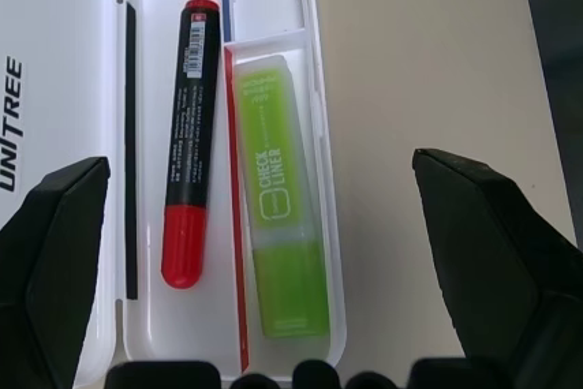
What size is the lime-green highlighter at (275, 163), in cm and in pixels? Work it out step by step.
Physical span ~ 11.5 cm
Edges: (263, 59), (297, 335)
Apparent span = sqrt((297 - 263)**2 + (335 - 59)**2) = 278 px
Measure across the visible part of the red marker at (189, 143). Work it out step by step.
Physical span ~ 1.7 cm
Edges: (171, 142), (211, 145)
Apparent span = sqrt((211 - 171)**2 + (145 - 142)**2) = 40 px
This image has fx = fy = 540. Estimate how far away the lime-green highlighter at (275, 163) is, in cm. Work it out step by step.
Depth = focal length * physical span / apparent span = 540 * 11.5 / 278 = 22.3 cm
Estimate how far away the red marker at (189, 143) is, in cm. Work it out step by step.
Depth = focal length * physical span / apparent span = 540 * 1.7 / 40 = 22.9 cm
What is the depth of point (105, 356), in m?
0.224
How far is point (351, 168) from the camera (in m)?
0.219
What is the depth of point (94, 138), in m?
0.241
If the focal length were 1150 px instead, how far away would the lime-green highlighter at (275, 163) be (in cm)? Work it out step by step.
Depth = focal length * physical span / apparent span = 1150 * 11.5 / 278 = 47.6 cm
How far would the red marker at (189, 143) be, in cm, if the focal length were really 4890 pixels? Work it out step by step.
Depth = focal length * physical span / apparent span = 4890 * 1.7 / 40 = 207.8 cm
